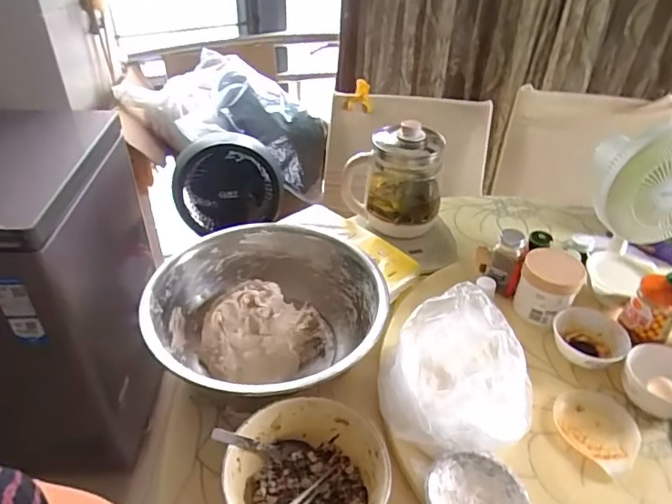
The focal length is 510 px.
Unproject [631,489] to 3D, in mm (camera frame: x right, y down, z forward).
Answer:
(383, 308, 657)

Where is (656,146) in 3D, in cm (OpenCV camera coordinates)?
(53.8, -17.7, 85.2)

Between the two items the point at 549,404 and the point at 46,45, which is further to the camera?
the point at 46,45

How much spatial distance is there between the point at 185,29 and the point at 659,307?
1.74 metres

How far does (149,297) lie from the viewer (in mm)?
780

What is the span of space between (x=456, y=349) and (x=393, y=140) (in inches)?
18.64

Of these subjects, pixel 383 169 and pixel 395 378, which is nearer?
pixel 395 378

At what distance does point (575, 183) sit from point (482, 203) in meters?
0.57

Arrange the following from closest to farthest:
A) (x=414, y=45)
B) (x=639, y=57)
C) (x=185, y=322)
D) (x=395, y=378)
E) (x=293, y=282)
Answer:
1. (x=395, y=378)
2. (x=185, y=322)
3. (x=293, y=282)
4. (x=639, y=57)
5. (x=414, y=45)

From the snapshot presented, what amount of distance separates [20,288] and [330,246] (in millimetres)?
631

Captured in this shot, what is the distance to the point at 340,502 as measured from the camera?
64.7 cm

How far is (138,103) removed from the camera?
150.7cm

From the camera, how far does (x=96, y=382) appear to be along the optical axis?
1.46 m

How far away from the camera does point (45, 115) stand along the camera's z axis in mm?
1366

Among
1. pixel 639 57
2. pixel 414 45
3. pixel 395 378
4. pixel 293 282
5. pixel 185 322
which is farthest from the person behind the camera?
pixel 414 45

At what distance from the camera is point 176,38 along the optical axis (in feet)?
6.11

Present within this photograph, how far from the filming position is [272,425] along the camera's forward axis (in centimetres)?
70.4

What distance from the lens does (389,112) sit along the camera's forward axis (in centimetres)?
142.3

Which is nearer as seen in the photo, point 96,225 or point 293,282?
point 293,282

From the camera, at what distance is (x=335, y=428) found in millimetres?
714

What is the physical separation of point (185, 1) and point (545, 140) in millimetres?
1326

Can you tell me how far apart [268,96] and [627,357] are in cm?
123.6

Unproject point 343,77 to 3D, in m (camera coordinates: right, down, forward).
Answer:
(0.031, -0.710, 2.063)
